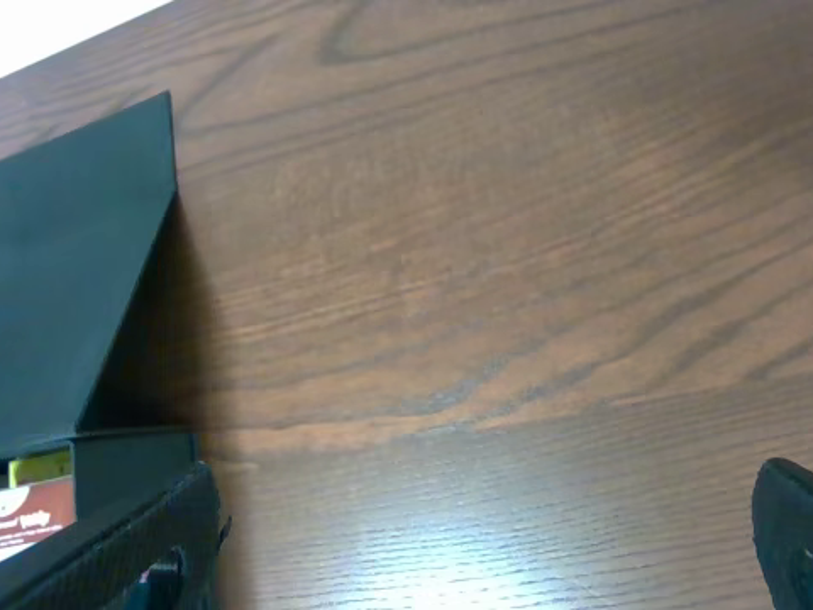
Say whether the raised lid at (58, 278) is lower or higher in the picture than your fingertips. higher
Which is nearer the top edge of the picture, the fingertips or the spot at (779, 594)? the fingertips
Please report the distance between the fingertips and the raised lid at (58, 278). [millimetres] 400
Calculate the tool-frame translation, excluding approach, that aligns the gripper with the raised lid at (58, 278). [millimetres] 288 to the left; 68 down
